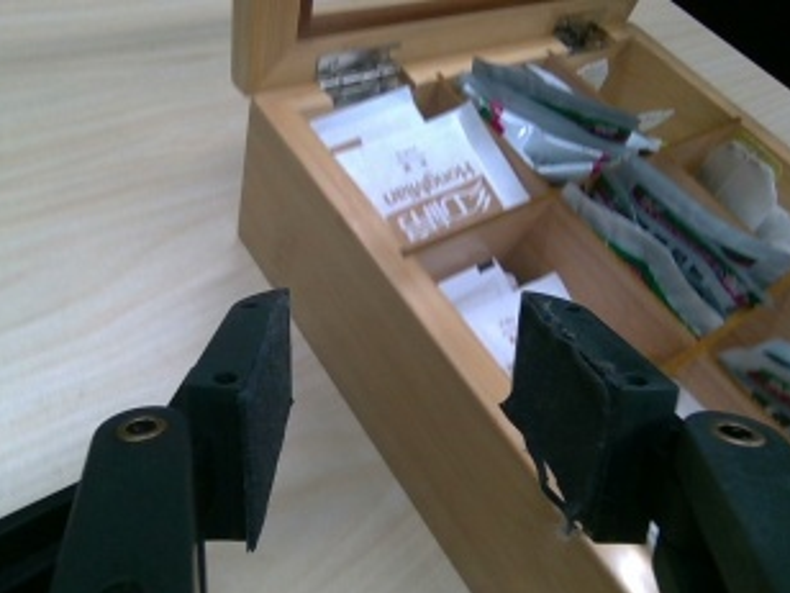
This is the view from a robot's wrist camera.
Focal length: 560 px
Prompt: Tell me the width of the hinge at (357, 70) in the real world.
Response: roughly 18 mm

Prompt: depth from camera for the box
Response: 167 mm from the camera.

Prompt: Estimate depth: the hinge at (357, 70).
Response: The hinge at (357, 70) sits about 212 mm away.

